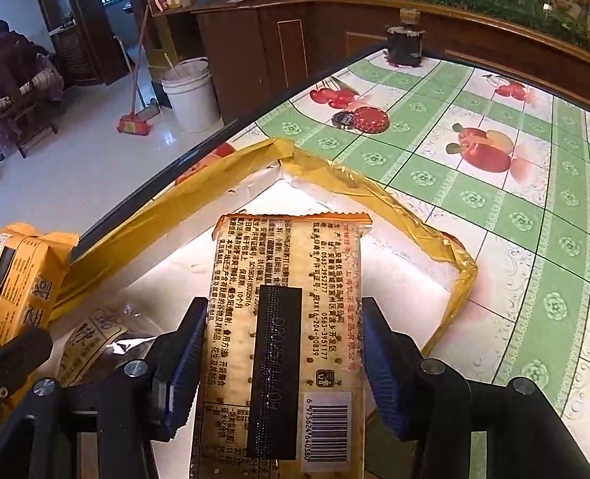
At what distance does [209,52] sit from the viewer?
4.668 ft

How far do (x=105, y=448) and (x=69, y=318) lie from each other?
0.654 ft

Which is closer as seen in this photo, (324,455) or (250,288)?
(324,455)

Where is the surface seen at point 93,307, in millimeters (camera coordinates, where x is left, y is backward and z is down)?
(150, -209, 54)

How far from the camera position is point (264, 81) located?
4.505ft

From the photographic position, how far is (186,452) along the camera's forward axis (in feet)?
0.49

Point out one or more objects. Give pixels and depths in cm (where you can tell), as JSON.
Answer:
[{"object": "box", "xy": [421, 278], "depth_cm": 20.7}, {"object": "long cracker pack", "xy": [284, 332], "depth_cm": 10.5}, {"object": "clear-wrapped snack", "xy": [97, 343]}, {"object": "green checked fruit cloth", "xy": [513, 195], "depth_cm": 25.0}, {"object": "dark jar", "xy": [404, 43], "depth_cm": 42.4}, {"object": "round red tin", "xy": [366, 118], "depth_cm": 32.6}]

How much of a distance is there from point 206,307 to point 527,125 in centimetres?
42.1

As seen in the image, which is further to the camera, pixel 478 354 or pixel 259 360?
pixel 478 354

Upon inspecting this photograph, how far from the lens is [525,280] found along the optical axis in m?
0.20

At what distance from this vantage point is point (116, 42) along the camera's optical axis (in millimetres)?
2701

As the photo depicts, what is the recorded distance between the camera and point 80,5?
2131 millimetres

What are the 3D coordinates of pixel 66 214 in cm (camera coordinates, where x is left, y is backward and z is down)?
(125.9, -149.3, -12.0)

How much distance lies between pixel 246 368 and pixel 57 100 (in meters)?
3.63

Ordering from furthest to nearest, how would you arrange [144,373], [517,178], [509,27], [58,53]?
1. [58,53]
2. [509,27]
3. [517,178]
4. [144,373]

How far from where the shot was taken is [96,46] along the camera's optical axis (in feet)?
8.34

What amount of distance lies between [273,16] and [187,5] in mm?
608

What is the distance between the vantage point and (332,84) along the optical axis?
39.6 centimetres
